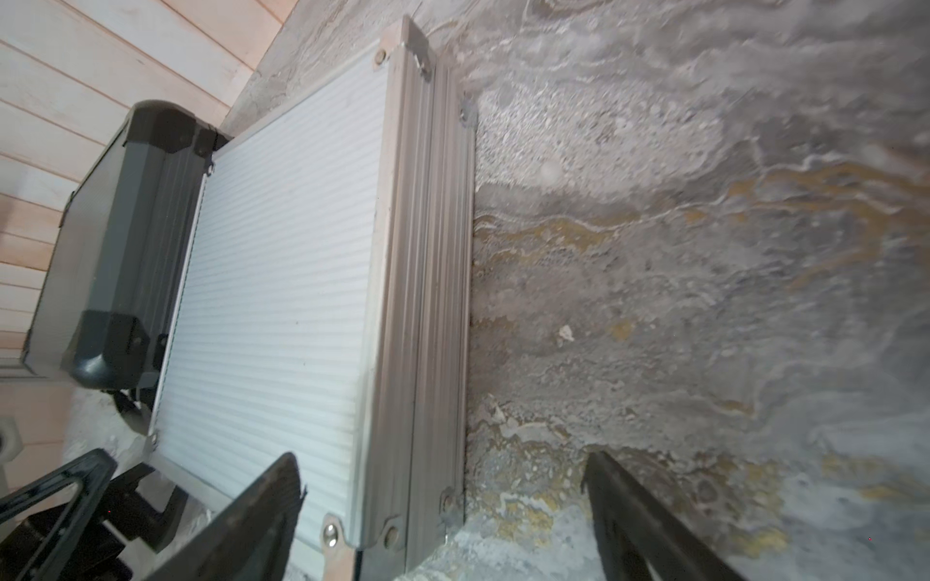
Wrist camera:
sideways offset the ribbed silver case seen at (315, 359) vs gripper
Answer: Around 5.6 cm to the left.
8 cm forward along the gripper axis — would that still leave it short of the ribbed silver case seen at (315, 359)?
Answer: no
